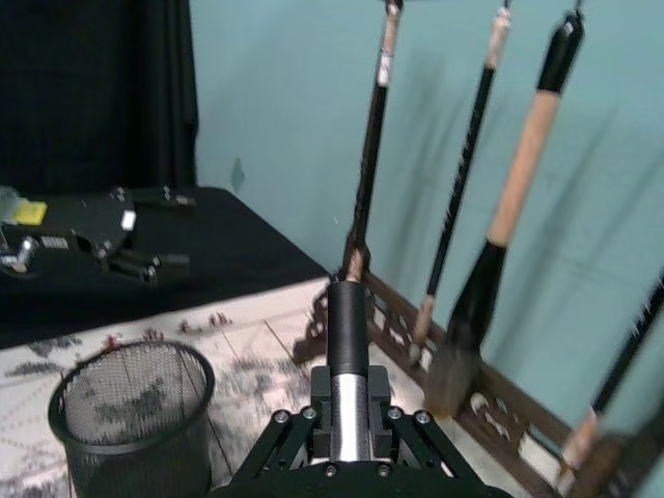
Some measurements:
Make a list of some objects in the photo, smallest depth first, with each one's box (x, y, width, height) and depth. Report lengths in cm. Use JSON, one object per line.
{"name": "black mesh basket", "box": [49, 341, 165, 157], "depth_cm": 23.1}
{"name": "carved wooden brush rack", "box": [294, 272, 311, 226], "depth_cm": 27.6}

